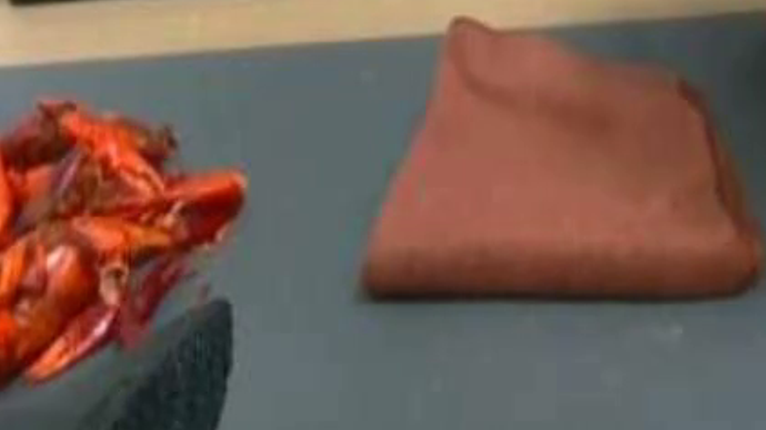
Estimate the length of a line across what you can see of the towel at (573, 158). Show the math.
Actual span: about 13.9 cm
Opposite edges: (405, 157), (729, 160)
Span in pixels = sqrt((729 - 405)^2 + (160 - 157)^2) = 324 px
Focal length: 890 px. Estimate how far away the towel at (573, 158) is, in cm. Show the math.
Distance = focal length * actual span / span in pixels = 890 * 13.9 / 324 = 38.2 cm
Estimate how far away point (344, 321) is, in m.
0.331
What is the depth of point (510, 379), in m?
0.298
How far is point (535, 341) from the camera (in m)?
0.313
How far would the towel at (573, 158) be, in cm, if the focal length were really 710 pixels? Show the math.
Distance = focal length * actual span / span in pixels = 710 * 13.9 / 324 = 30.5 cm
